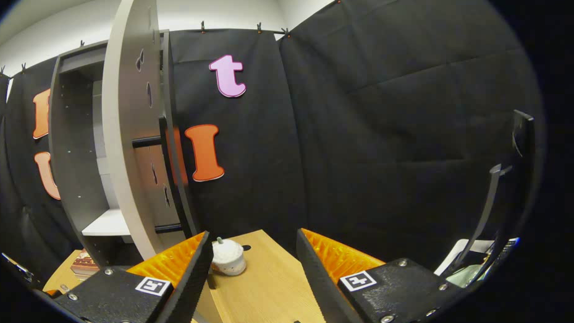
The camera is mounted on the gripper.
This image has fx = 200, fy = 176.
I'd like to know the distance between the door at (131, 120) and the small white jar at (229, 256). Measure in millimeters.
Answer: 521 millimeters
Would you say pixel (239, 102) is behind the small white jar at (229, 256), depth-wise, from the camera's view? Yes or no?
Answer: Yes
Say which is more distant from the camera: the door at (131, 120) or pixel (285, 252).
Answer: Pixel (285, 252)
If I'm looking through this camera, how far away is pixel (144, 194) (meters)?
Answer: 0.121 meters
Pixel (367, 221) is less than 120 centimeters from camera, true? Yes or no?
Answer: Yes
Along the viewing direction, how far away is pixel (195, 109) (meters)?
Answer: 0.656 meters
